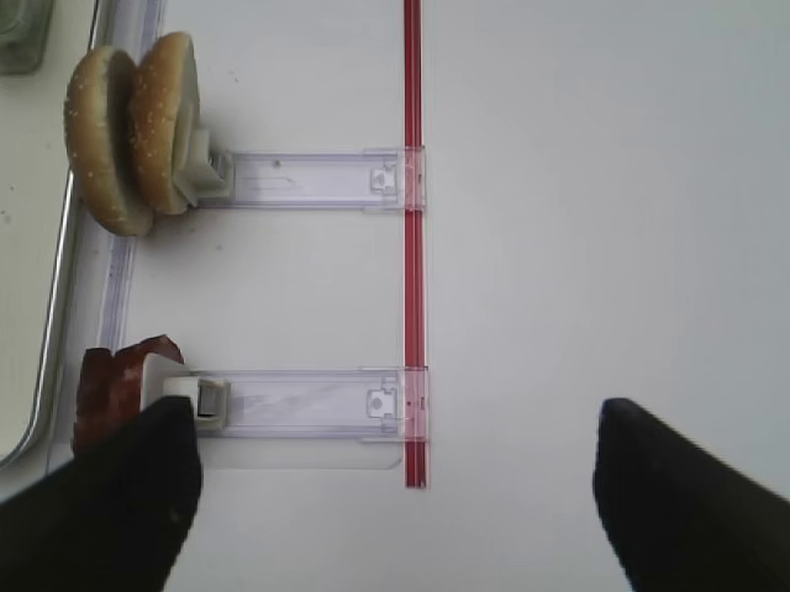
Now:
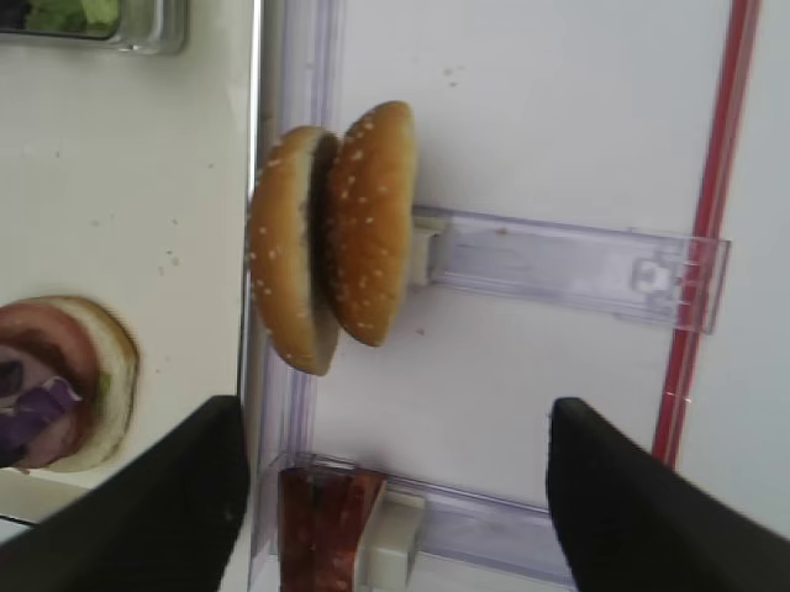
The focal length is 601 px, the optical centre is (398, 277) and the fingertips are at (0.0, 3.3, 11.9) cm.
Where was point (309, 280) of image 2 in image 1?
[107, 103]
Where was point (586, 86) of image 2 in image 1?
[325, 71]
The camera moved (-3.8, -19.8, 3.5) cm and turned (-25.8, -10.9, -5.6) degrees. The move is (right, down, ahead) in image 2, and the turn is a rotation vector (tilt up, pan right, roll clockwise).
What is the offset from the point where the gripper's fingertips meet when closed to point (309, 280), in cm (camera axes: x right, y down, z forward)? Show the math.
In image 1: (107, 103)
Lens distortion: small
With the camera's turn undone = (107, 103) rotated by (25.8, 10.9, 5.6) degrees = (215, -262)
Disparity in y = -262 - 280 = -542 px
Pixels from centre = -262 - 277 = -539 px
Depth = (focal length * move down - pixels from centre * move ahead) / disparity = (601 * (-19.8) - (-539) * 3.5) / (-542) = (-11899.8 - (-1886.5)) / (-542) = -10013.3 / (-542) = 18.5 cm
Right of the camera = (x - centre x) * depth / focal length = (309 - 398) * 18.5 / 601 = -2.7 cm
Down from the camera = (y - centre y) * depth / focal length = (280 - 277) * 18.5 / 601 = 0.1 cm
From the fingertips = (right, down, depth) - fingertips = (-2.7, 0.1, 18.5) - (0.0, 3.3, 11.9) = (-2.7, -3.2, 6.6) cm
Is that point where the fingertips would close? no
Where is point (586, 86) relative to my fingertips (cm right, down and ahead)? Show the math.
In image 1: (325, 71)
Lens distortion: small
With the camera's turn undone = (325, 71) rotated by (25.8, 10.9, 5.6) degrees = (480, -320)
Disparity in y = -320 - 86 = -406 px
Pixels from centre = -320 - 277 = -597 px
Depth = (focal length * move down - pixels from centre * move ahead) / disparity = (601 * (-19.8) - (-597) * 3.5) / (-406) = (-11899.8 - (-2089.5)) / (-406) = -9810.3 / (-406) = 24.2 cm
Right of the camera = (x - centre x) * depth / focal length = (586 - 398) * 24.2 / 601 = 7.6 cm
Down from the camera = (y - centre y) * depth / focal length = (86 - 277) * 24.2 / 601 = -7.7 cm
From the fingertips = (right, down, depth) - fingertips = (7.6, -7.7, 24.2) - (0.0, 3.3, 11.9) = (7.6, -11.0, 12.3) cm
Is that point where the fingertips would close? no
